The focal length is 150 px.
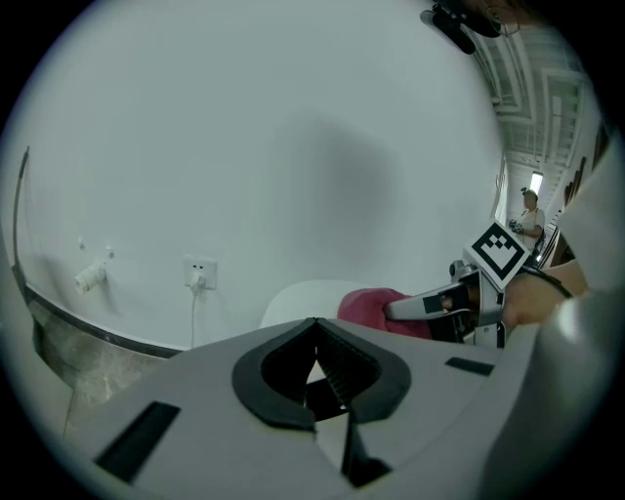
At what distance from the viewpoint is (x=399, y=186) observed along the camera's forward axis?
419 mm

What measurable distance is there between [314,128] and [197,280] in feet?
1.473

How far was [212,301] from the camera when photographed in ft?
1.137

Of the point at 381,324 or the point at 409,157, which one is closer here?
the point at 381,324

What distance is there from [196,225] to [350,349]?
0.360 metres

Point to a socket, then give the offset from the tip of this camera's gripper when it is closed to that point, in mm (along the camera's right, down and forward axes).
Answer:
[198, 273], offset (-285, 8, 193)

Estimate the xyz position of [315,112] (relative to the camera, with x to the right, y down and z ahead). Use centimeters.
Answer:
(0.7, -31.0, 26.5)

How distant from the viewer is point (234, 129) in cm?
23.1

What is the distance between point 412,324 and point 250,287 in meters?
0.366

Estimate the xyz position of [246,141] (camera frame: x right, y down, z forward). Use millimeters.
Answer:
(-137, -222, 249)

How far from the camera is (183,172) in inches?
8.86

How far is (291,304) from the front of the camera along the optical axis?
0.227 m

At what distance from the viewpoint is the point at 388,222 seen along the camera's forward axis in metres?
0.456

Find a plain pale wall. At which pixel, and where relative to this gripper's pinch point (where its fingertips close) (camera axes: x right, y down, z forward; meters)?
[292, 147], offset (-0.053, -0.274, 0.174)

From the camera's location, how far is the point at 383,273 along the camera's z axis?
54.1cm

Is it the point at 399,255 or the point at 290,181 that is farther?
the point at 399,255

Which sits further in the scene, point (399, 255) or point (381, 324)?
point (399, 255)

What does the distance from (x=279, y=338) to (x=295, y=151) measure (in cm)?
34.2

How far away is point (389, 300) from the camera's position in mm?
190
